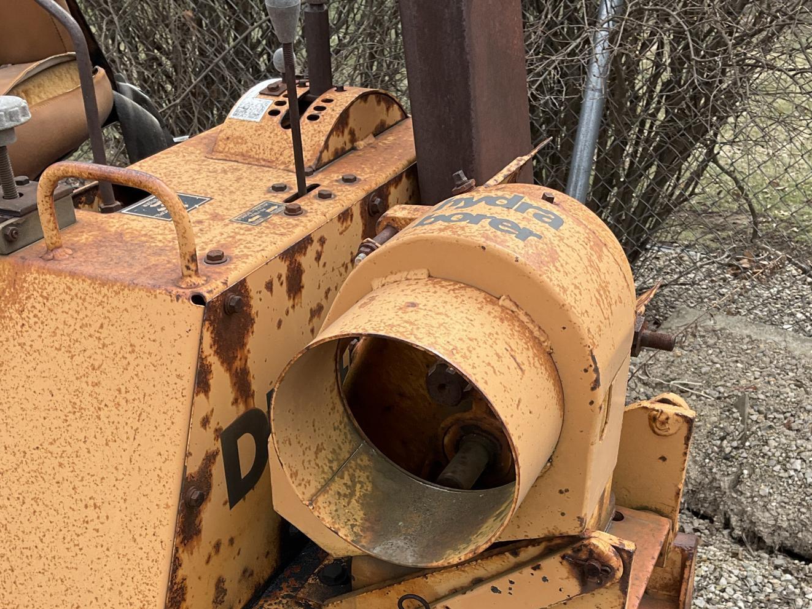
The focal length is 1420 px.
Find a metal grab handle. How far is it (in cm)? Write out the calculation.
Position in the image: (122, 180)
Edge pixels: (40, 178), (193, 235)
Size in the image = √((193 - 40)² + (235 - 178)²) = 163 px
Physical size ≈ 14.8 cm
Depth = focal length · physical size / size in the image = 1420 · 14.8 / 163 = 128.9 cm
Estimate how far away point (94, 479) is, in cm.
135.4
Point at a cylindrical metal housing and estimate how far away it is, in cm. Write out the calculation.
Position in the image: (514, 371)
Edge pixels: (322, 544), (602, 223)
Size in the image = √((602 - 322)² + (544 - 223)²) = 426 px
Physical size ≈ 39.0 cm
Depth = focal length · physical size / size in the image = 1420 · 39.0 / 426 = 130.0 cm
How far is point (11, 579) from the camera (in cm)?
140.6
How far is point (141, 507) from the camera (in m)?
1.340
